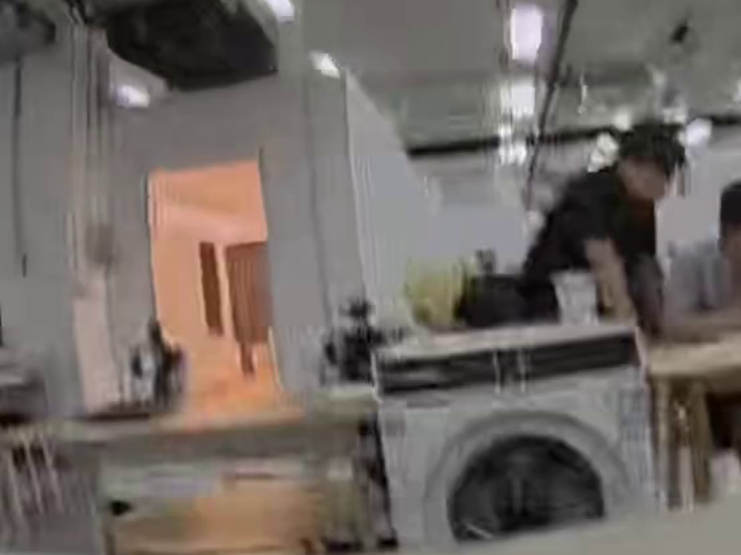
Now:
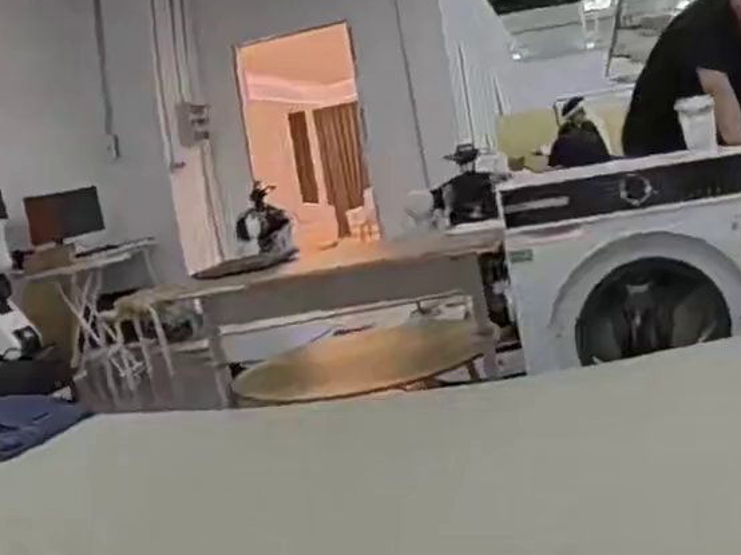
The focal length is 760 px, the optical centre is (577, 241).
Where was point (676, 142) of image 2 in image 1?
[555, 317]
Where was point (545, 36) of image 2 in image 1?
[460, 184]
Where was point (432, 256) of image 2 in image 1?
[312, 419]
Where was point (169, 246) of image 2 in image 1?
[67, 373]
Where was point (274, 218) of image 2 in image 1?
[170, 357]
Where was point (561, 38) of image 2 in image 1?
[475, 186]
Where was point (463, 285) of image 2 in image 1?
[346, 447]
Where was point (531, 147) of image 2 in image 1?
[437, 297]
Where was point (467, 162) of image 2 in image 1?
[361, 317]
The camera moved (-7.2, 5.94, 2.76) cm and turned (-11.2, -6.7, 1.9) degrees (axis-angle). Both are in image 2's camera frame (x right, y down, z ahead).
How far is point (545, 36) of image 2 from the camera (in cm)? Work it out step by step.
Same point in image 1: (460, 184)
Lens distortion: small
Corrected for the turn = (460, 184) rotated by (11.2, 6.7, -1.9) degrees = (543, 34)
Shift in x = 543 - 545 = -2 px, too small to triangulate
Depth ≈ 880.5 cm
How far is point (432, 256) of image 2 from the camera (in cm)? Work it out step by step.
Same point in image 1: (312, 419)
Lens distortion: too large to triangulate
Depth ≈ 170.1 cm
